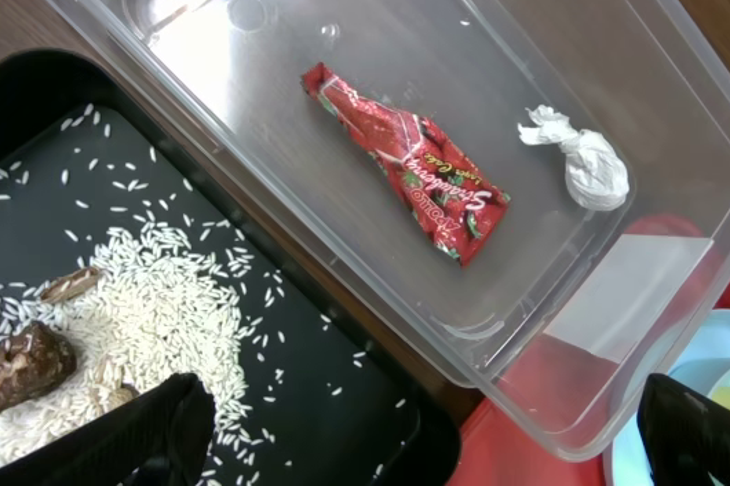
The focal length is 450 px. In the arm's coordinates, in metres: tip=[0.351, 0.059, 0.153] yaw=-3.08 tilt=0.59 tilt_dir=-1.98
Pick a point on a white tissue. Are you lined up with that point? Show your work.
White tissue: at (598, 187)
Where the gripper would land: (338, 317)
Error right in the image ≈ 0.150 m
Error up in the image ≈ 0.077 m
Image right, in the arm's axes = (cos(yaw), sin(yaw)) = (cos(-3.08), sin(-3.08)) = (-0.998, -0.062)
Image up, in the arm's axes = (-sin(yaw), cos(yaw)) = (0.062, -0.998)
Move = error right × image right + error up × image up = 0.150 × (-0.998, -0.062) + 0.077 × (0.062, -0.998) = (-0.145, -0.086) m
Goal = tip + move = (0.351, 0.059) + (-0.145, -0.086) = (0.206, -0.027) m
Distance to move = √((-0.145)² + (-0.086)²) = 0.169 m
Lined up (within 0.02 m)? 0.169 ≥ 0.02, so no
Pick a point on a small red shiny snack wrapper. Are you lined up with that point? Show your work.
Small red shiny snack wrapper: at (457, 204)
Where the gripper would land: (338, 317)
Error right in the image ≈ 0.066 m
Error up in the image ≈ 0.065 m
Image right, in the arm's axes = (cos(yaw), sin(yaw)) = (cos(-3.08), sin(-3.08)) = (-0.998, -0.062)
Image up, in the arm's axes = (-sin(yaw), cos(yaw)) = (0.062, -0.998)
Move = error right × image right + error up × image up = 0.066 × (-0.998, -0.062) + 0.065 × (0.062, -0.998) = (-0.062, -0.069) m
Goal = tip + move = (0.351, 0.059) + (-0.062, -0.069) = (0.289, -0.010) m
Distance to move = √((-0.062)² + (-0.069)²) = 0.093 m
Lined up (within 0.02 m)? 0.093 ≥ 0.02, so no
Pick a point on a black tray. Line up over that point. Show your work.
Black tray: at (345, 432)
Where the gripper would land: (338, 317)
Error right in the image ≈ 0.005 m
Error up in the image ≈ -0.064 m
Image right, in the arm's axes = (cos(yaw), sin(yaw)) = (cos(-3.08), sin(-3.08)) = (-0.998, -0.062)
Image up, in the arm's axes = (-sin(yaw), cos(yaw)) = (0.062, -0.998)
Move = error right × image right + error up × image up = 0.005 × (-0.998, -0.062) + (-0.064) × (0.062, -0.998) = (-0.009, 0.064) m
Goal = tip + move = (0.351, 0.059) + (-0.009, 0.064) = (0.342, 0.123) m
Distance to move = √((-0.009)² + 0.064²) = 0.065 m
Lined up already (within 0.02 m)? 0.065 ≥ 0.02, so no
